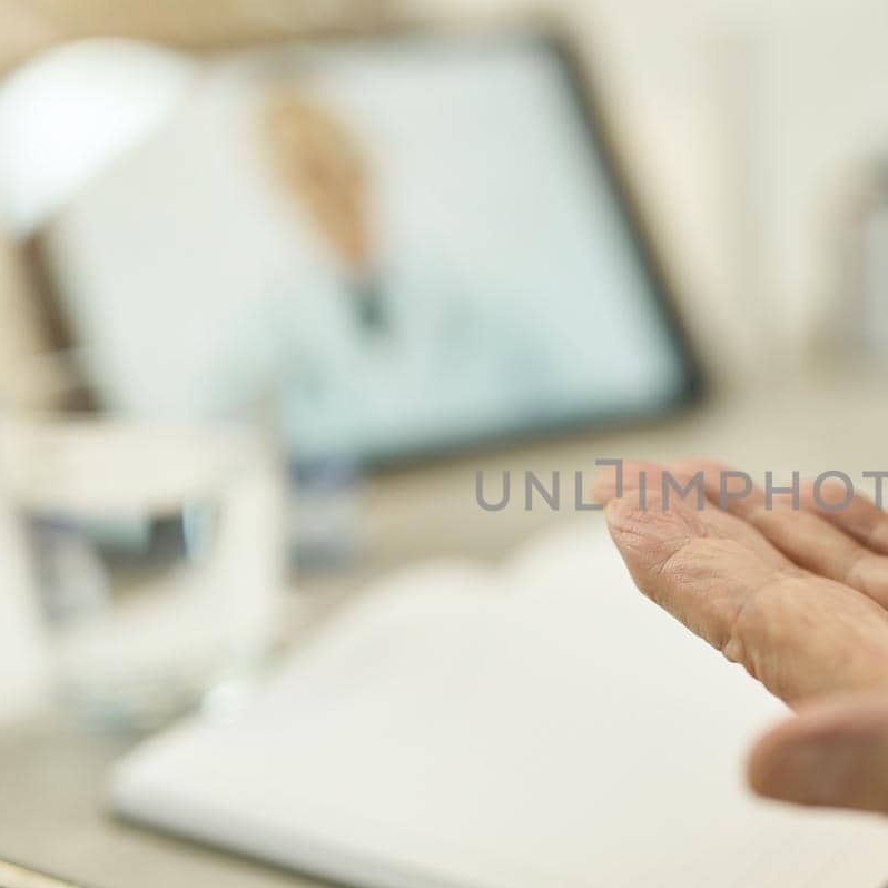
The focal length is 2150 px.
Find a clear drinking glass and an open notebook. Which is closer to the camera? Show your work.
Clear drinking glass: pixel (142, 548), depth ≈ 63.5 cm
Open notebook: pixel (549, 786), depth ≈ 55.8 cm
Compare the depths: 55.8 < 63.5
Answer: open notebook
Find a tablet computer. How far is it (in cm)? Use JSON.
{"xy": [371, 250], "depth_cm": 84.6}
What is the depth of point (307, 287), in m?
0.83
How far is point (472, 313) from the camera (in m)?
0.87
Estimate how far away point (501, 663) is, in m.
0.62
